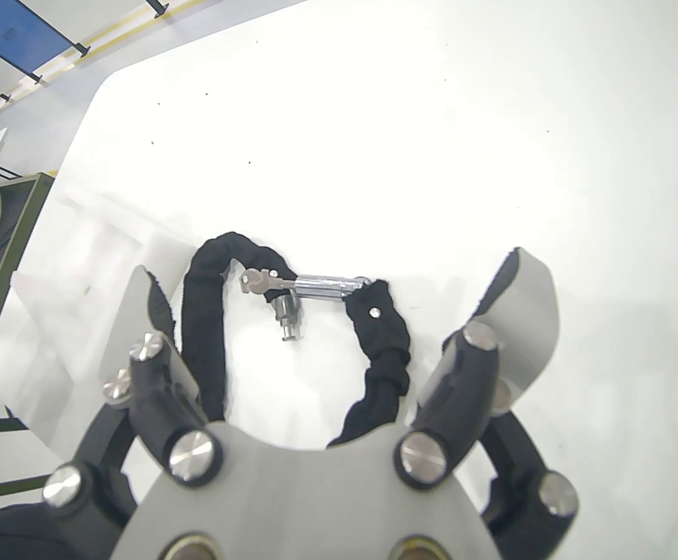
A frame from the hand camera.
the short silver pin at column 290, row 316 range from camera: 0.233 m
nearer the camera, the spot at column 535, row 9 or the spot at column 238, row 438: the spot at column 238, row 438
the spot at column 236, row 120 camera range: 0.337 m
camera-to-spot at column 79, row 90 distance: 2.567 m
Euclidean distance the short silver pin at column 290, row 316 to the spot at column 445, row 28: 0.296 m
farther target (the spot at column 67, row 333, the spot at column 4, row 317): the spot at column 4, row 317
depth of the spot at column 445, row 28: 0.265 m
